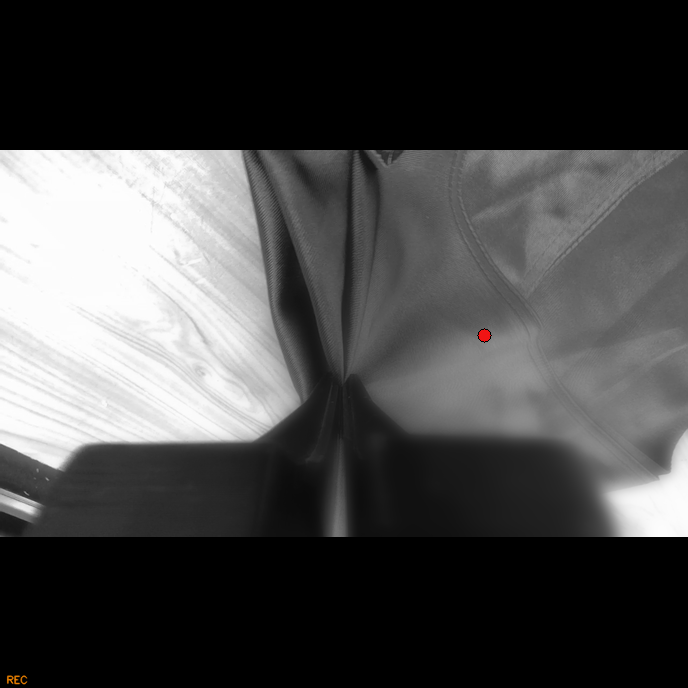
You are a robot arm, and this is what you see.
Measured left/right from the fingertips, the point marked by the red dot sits 74 mm to the right.
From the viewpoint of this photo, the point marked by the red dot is 174 mm away.
